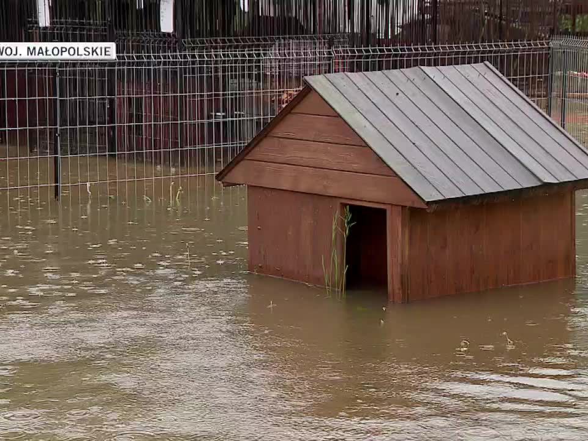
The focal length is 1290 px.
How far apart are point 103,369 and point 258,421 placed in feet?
4.79

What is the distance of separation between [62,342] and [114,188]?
7.31 meters

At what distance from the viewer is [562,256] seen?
34.4ft

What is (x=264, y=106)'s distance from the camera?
17.2m

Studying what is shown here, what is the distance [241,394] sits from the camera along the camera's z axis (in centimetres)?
727

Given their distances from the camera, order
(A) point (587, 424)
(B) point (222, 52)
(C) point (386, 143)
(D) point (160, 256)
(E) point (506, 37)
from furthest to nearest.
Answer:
1. (E) point (506, 37)
2. (B) point (222, 52)
3. (D) point (160, 256)
4. (C) point (386, 143)
5. (A) point (587, 424)

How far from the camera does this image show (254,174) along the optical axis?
34.2ft

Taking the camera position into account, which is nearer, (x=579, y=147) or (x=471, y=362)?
(x=471, y=362)

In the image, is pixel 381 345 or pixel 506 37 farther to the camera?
pixel 506 37

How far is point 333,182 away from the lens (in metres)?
9.74

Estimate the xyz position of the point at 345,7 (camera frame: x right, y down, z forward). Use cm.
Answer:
(77, -316, 1917)

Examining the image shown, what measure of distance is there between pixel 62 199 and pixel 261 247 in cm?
495

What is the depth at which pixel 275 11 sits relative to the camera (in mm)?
18797

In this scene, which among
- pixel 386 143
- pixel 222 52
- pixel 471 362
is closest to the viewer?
pixel 471 362

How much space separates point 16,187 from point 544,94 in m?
7.98

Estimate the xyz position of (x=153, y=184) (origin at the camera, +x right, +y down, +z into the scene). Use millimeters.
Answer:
(-1731, -449, 15913)

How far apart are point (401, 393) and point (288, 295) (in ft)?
8.92

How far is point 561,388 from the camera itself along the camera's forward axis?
7419 millimetres

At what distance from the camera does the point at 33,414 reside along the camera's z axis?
274 inches

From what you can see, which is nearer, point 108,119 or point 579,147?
point 579,147

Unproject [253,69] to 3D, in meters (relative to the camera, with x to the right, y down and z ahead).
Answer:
(-0.54, -2.02, 17.31)

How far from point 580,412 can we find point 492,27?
13795 mm

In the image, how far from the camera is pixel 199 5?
1856 centimetres
